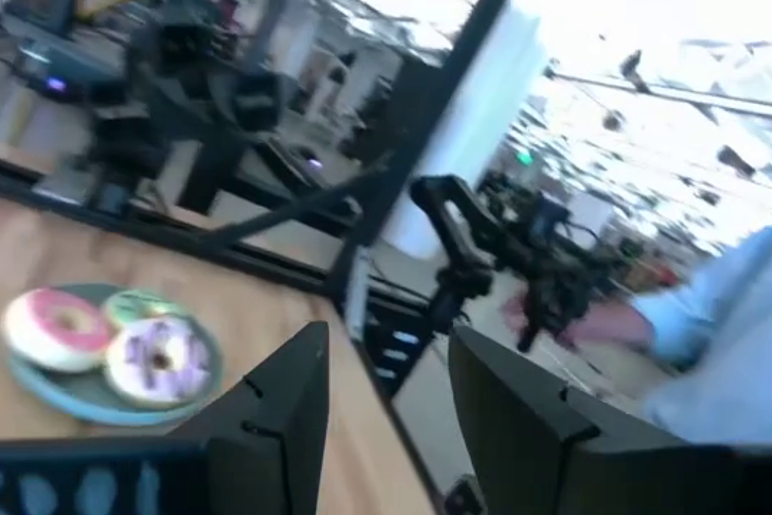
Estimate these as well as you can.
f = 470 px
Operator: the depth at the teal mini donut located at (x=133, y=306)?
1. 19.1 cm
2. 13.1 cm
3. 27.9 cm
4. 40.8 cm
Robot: 4
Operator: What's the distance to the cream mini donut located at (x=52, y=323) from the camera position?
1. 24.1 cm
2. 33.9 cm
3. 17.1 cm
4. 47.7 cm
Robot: 2
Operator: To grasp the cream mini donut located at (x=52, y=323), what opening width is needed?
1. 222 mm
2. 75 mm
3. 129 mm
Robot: 2
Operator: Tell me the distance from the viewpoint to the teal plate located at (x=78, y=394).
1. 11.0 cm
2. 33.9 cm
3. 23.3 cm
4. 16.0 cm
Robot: 2
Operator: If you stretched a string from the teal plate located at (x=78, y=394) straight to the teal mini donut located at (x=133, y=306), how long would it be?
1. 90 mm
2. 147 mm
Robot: 1
